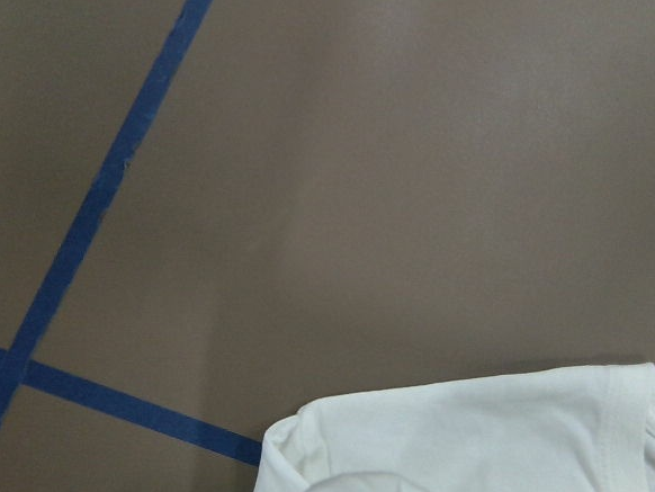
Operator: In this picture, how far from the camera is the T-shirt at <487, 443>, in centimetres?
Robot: 24.1 centimeters or so.
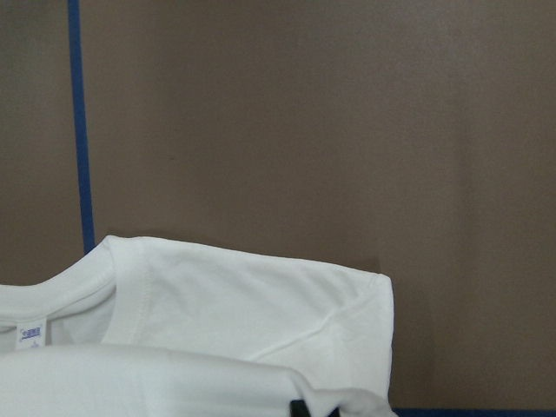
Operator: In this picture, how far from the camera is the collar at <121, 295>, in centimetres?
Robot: 30.3 centimeters or so.
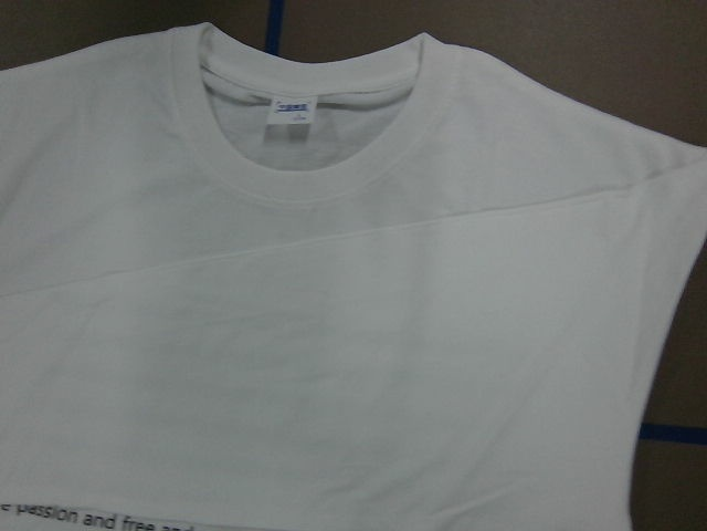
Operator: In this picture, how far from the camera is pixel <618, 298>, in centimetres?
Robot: 31.8 centimeters or so.
